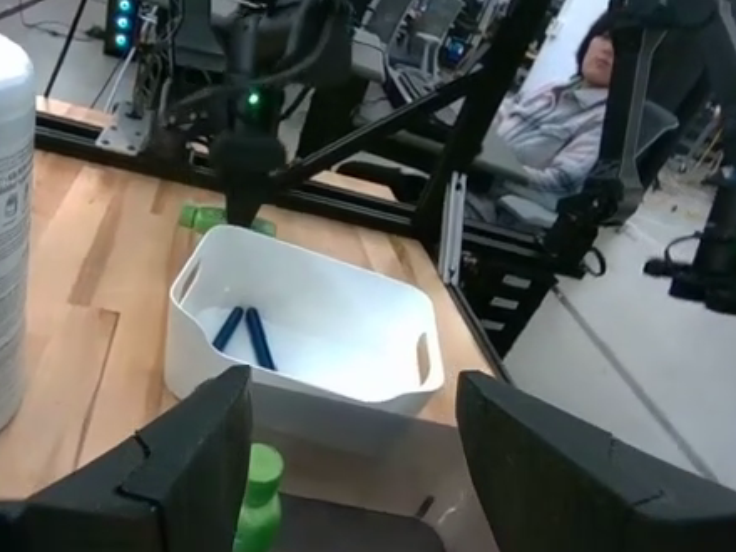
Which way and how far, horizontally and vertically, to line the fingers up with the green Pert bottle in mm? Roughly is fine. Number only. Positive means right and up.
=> -31, -115
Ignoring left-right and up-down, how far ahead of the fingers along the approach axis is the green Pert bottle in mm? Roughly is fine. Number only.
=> 95
